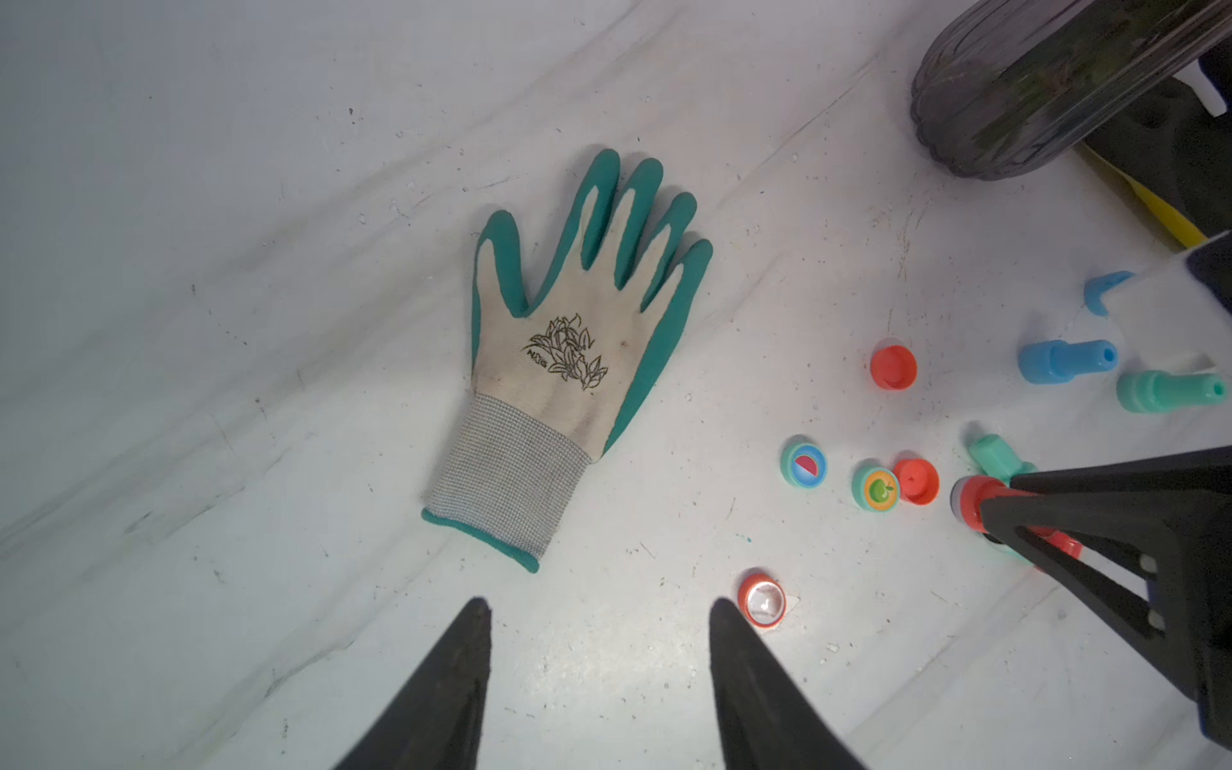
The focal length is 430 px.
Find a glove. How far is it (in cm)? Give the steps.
Location: (571, 354)
Edge pixels: (460, 529), (640, 163)
Span in the image = √((640 - 460)² + (529 - 163)²) = 408 px
Actual span ≈ 21.5 cm
Distance from the camera = focal length × actual span / span in the image = 430 × 21.5 / 408 = 22.7 cm
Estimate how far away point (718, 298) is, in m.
0.27
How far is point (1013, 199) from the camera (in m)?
0.30
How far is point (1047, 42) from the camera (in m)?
0.22
